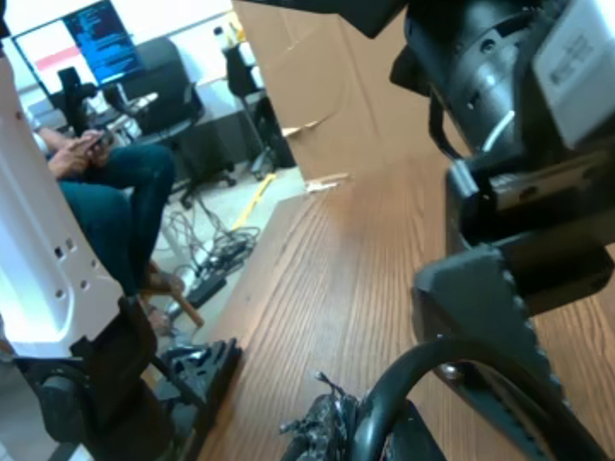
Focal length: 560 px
Query: need distance the point at (426, 151) to the point at (585, 420)
Use meters.
Result: 0.601 meters
Query: Tell me the distance between the point at (515, 151) and the point at (127, 231). Use meters.
Result: 1.813 meters
Query: Next, the distance between the point at (140, 345) and the point at (559, 48). Use meters.
Result: 0.397 meters
Query: Tell me how far into the scene the point at (111, 236) sits, measured from the camera. Use meters.
Result: 1.791 meters
Query: distance camera the point at (585, 420)
Use meters.
Result: 0.367 meters
Query: is the camera less than 0.7 meters away from the point at (426, 151)
Yes or no?
Result: no
Query: From this vantage point, how far off is the point at (127, 231)? Use meters.
Result: 1.858 meters
